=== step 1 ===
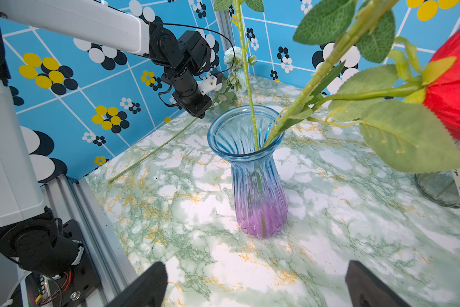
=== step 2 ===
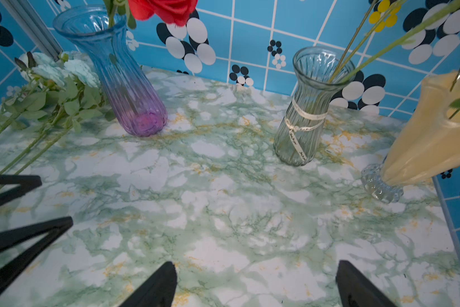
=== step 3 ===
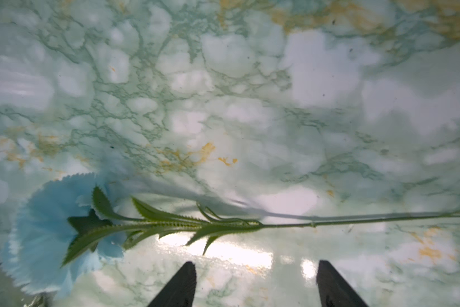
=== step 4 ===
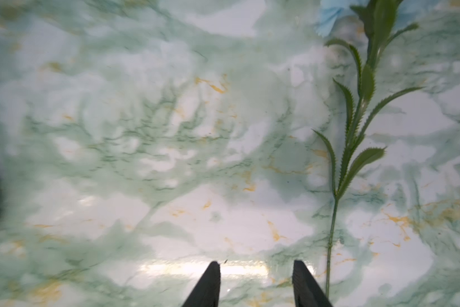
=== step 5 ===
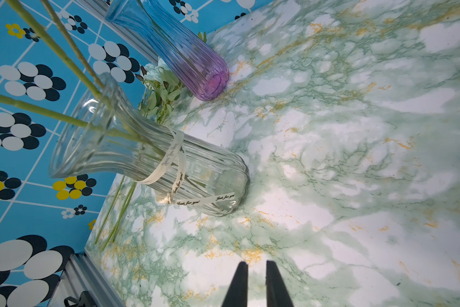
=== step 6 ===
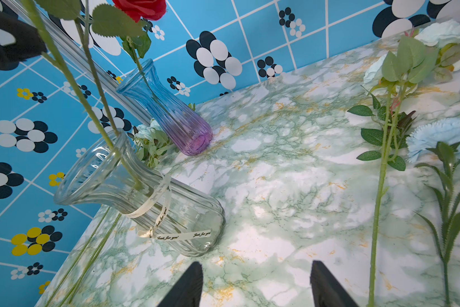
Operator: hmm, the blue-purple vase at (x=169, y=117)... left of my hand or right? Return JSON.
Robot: {"estimate": "left"}
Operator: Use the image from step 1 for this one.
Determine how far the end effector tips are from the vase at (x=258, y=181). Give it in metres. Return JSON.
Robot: {"estimate_m": 0.175}
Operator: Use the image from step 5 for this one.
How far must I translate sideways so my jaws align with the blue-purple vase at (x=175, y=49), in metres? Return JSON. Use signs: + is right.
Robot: {"right_m": -0.151}
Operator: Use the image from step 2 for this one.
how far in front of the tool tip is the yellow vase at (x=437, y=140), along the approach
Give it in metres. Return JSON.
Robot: {"estimate_m": 0.189}
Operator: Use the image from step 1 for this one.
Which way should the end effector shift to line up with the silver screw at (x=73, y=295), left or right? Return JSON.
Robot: {"estimate": "left"}
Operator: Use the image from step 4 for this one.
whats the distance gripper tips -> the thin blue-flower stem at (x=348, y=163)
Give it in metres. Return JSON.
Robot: {"estimate_m": 0.105}
